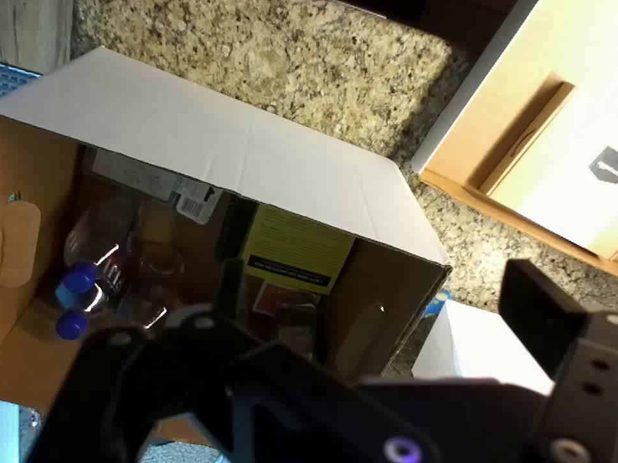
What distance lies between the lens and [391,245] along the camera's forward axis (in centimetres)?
40.7

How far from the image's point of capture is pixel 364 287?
583mm

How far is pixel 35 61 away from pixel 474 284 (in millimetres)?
1343

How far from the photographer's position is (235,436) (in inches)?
3.92

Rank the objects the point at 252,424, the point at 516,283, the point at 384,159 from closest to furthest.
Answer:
the point at 252,424, the point at 516,283, the point at 384,159

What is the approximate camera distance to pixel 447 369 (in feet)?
2.19

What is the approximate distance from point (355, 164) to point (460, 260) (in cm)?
27.5

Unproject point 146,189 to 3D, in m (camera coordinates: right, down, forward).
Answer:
(-0.214, -0.056, 0.612)

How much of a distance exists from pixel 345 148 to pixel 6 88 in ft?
4.17

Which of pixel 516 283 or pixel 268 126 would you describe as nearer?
pixel 516 283

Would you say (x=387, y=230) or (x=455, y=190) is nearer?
(x=387, y=230)

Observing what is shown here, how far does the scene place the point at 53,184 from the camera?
1.701 ft

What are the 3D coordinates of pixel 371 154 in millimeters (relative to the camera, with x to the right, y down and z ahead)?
(81, -101, 620)

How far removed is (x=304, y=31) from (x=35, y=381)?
496 millimetres

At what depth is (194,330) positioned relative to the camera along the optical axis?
11.1 cm

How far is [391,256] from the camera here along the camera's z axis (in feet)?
1.74

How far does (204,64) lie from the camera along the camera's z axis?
56.3 centimetres

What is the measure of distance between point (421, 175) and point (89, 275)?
16.51 inches

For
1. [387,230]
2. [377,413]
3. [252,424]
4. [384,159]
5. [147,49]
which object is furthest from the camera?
[384,159]

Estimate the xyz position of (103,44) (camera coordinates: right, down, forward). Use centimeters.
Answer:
(-24.1, -22.0, 54.6)

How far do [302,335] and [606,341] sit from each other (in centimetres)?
54.9

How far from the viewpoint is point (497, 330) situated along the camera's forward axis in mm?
700

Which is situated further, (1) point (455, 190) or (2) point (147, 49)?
(1) point (455, 190)
